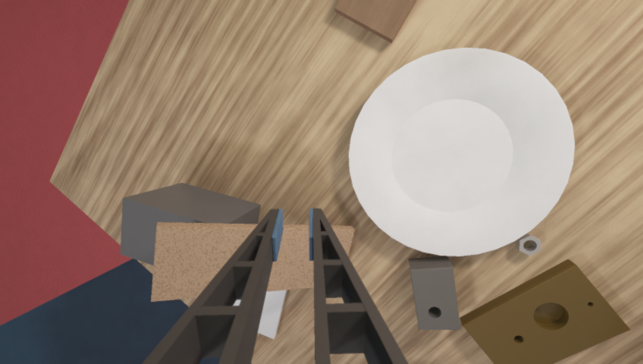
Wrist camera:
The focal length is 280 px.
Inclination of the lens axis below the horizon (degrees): 73
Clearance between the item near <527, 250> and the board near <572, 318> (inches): 1
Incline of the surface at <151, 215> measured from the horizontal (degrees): 0
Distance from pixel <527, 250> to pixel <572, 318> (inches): 3
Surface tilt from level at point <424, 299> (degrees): 0
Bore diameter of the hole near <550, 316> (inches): 1
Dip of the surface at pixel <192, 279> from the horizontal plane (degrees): 37
